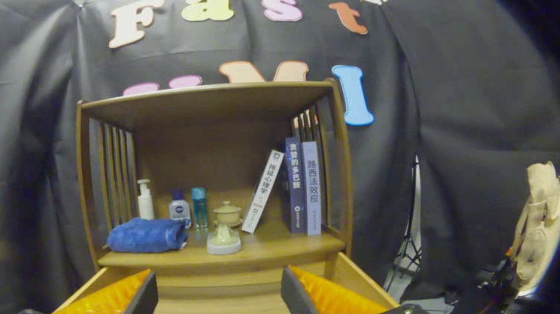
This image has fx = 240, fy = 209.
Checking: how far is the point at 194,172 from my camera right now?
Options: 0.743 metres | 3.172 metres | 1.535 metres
0.743 metres
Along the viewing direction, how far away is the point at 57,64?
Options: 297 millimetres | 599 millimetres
599 millimetres
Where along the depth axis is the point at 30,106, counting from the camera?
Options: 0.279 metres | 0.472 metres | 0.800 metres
0.472 metres
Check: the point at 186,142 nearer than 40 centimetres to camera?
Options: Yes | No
No
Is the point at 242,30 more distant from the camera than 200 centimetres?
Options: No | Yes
No
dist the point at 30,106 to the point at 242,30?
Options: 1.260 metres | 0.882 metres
0.882 metres
